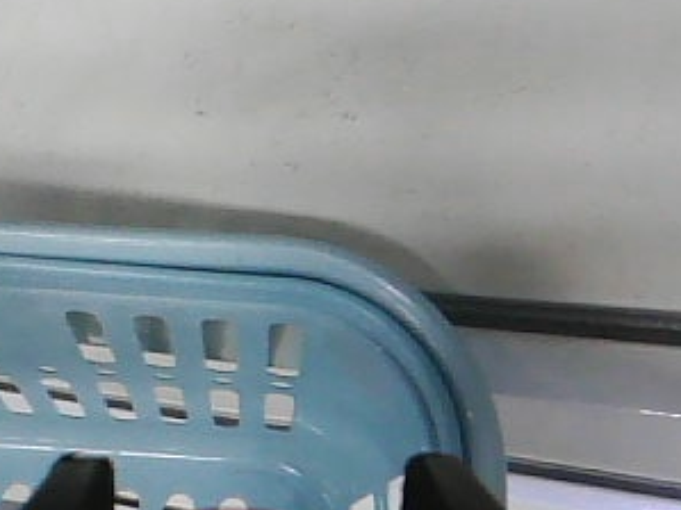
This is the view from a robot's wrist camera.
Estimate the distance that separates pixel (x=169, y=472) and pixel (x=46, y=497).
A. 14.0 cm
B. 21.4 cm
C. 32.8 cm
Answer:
B.
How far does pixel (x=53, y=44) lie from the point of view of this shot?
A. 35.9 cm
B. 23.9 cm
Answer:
A.
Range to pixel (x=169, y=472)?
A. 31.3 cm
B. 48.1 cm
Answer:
A.
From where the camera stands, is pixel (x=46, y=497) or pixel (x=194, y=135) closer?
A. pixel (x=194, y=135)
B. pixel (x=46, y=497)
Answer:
B.
